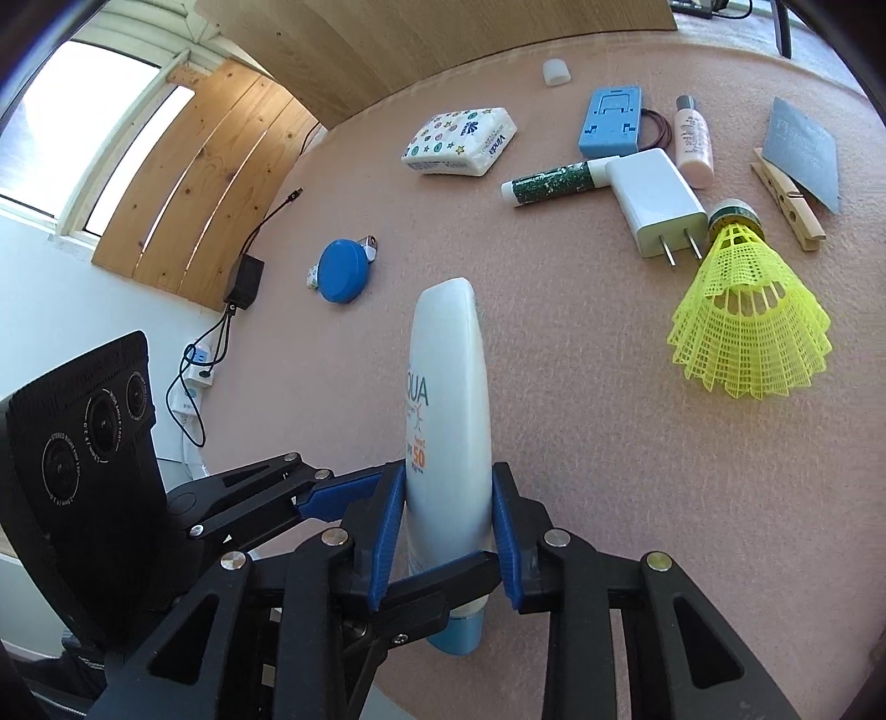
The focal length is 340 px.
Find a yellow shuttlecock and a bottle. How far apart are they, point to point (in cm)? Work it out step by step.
Yellow shuttlecock: at (730, 321), depth ~ 8.1 cm
Bottle: at (447, 396), depth ~ 9.9 cm
Difference across the image ~ 9.5 cm
Depth difference = 9.9 - 8.1 = 1.8 cm
Distance = sqrt(difference across the image**2 + depth difference**2) = sqrt(9.5**2 + 1.8**2) = 9.7 cm
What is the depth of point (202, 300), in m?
0.451
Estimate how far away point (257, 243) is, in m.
0.459
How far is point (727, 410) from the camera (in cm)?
9.7
